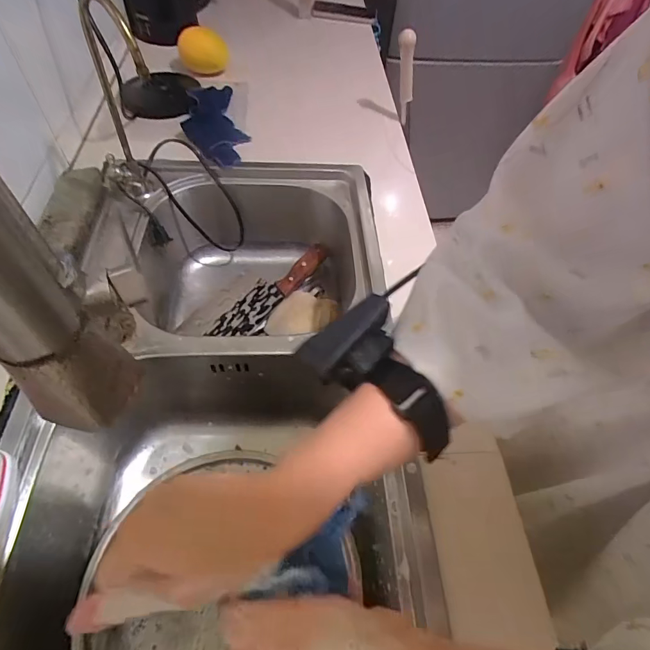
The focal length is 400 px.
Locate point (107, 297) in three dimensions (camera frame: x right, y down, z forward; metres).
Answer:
(-0.208, -0.027, 0.387)

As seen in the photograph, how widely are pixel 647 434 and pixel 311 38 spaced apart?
1.033 m

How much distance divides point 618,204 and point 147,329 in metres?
0.453

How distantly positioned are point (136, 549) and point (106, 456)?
1.040ft

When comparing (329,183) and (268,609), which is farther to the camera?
(329,183)

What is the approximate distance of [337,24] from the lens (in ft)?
2.974

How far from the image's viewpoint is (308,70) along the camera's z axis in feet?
3.494

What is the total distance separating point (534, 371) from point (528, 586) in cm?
24.3

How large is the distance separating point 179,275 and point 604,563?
2.179 feet

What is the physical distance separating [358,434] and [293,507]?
0.054m

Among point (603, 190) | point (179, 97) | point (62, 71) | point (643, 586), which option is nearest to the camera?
point (603, 190)

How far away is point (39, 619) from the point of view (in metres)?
0.397

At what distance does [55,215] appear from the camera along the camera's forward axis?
0.520 m

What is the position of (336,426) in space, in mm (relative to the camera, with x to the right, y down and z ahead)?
(7, 60, 241)

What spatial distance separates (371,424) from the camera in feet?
0.790

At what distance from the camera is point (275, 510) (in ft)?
0.744

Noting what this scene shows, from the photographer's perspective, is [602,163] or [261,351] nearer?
[602,163]

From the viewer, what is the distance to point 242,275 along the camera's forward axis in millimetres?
682

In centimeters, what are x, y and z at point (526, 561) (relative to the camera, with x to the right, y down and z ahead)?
(18.2, 21.3, 36.5)

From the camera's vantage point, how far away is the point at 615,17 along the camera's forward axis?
1350 mm

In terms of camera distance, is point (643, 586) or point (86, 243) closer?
point (643, 586)

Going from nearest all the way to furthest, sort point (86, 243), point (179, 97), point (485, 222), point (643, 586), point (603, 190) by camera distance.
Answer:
point (603, 190) < point (485, 222) < point (643, 586) < point (86, 243) < point (179, 97)

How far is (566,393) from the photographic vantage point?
0.229m
